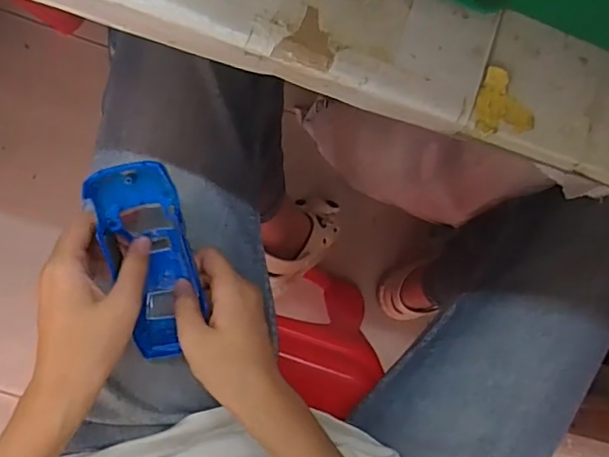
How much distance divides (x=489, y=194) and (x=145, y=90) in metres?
0.394

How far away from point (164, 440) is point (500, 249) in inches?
14.71

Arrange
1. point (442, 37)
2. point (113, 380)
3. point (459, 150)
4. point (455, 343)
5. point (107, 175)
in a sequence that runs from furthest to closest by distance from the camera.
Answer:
point (459, 150) → point (455, 343) → point (113, 380) → point (107, 175) → point (442, 37)

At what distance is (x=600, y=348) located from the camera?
0.478 m

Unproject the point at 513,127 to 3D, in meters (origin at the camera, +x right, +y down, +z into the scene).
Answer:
(0.091, -0.044, 0.243)

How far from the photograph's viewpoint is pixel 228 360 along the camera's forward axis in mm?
345

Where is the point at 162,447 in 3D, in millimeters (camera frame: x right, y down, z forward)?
(-96, 148, 375)

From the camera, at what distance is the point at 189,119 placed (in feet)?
1.365

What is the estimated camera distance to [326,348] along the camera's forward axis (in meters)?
0.577

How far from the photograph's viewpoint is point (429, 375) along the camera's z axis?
47.6 cm

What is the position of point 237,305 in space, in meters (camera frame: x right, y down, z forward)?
(-0.043, 0.050, 0.358)

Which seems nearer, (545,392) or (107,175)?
(107,175)

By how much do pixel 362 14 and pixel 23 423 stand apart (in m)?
0.275

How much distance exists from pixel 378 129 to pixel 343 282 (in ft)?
0.969

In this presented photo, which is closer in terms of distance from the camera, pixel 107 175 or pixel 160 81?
pixel 107 175

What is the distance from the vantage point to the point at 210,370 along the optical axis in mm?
344

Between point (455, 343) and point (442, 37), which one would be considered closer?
point (442, 37)

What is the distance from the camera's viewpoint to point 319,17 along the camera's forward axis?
23.2 cm

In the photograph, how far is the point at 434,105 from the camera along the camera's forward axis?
0.240m

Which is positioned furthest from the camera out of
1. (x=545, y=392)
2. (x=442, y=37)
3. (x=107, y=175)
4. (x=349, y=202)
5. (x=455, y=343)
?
(x=349, y=202)

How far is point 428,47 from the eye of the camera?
9.37 inches

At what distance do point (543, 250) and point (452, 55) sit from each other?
329 mm

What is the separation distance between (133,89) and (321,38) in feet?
0.745
